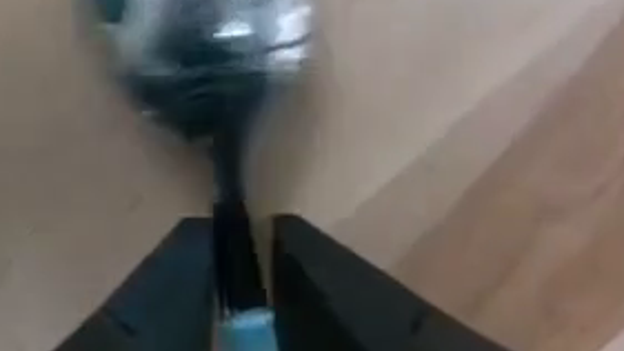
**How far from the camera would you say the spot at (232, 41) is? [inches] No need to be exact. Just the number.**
4

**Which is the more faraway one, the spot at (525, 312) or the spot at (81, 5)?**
spot at (525, 312)

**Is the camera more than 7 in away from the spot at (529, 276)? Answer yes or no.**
No

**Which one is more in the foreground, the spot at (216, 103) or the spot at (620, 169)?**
spot at (216, 103)

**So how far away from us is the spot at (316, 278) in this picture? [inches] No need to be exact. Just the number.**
3

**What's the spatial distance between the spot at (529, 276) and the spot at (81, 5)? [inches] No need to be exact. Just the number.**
3

